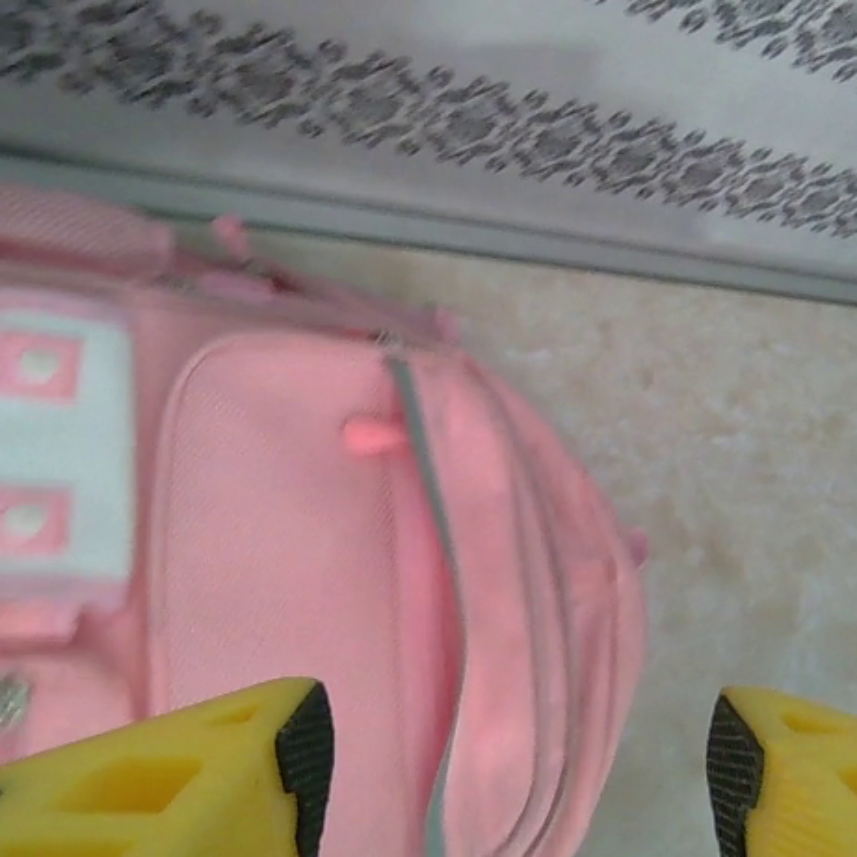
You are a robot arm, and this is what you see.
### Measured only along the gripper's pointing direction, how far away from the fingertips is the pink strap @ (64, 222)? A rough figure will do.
273 mm

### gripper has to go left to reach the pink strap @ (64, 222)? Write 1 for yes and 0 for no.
1

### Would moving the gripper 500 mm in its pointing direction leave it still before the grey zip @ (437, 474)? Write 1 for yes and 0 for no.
0

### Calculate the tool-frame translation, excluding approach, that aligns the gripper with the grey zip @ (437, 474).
left by 34 mm / down by 68 mm

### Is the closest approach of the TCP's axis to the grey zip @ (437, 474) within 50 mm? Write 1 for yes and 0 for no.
0

